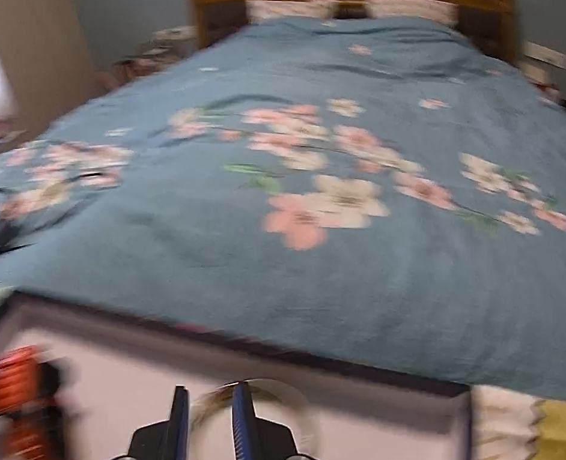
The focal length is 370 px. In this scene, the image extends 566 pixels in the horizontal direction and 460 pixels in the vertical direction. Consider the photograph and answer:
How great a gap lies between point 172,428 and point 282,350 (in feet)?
0.31

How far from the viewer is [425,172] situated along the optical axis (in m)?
0.56

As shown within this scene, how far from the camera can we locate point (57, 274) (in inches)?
14.87

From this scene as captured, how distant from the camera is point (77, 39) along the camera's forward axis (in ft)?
7.16

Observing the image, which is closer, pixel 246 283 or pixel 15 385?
pixel 15 385

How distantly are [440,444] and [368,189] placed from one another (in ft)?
1.15

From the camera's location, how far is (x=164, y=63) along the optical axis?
7.155ft

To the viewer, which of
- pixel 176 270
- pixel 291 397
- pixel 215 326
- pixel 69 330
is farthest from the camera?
pixel 176 270

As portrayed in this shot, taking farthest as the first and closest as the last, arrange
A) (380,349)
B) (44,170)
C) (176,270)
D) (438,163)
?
(44,170), (438,163), (176,270), (380,349)

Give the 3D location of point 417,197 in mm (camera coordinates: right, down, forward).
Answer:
(178, -49, 465)

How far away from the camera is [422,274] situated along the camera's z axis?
34.5 centimetres

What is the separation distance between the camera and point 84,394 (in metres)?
0.17

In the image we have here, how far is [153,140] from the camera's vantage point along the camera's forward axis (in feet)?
2.47

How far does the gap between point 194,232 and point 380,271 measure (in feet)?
0.66

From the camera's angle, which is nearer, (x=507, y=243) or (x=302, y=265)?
(x=302, y=265)

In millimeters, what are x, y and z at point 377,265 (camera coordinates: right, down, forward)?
(94, 32, 357)

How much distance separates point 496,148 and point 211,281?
0.66m

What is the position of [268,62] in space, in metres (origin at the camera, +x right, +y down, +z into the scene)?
(-0.021, -0.528, 1.077)

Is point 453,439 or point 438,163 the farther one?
point 438,163

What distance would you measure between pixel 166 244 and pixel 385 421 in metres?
0.31

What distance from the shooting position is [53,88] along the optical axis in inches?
81.49

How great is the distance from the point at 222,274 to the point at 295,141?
0.27 meters

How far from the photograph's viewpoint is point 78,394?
0.17m
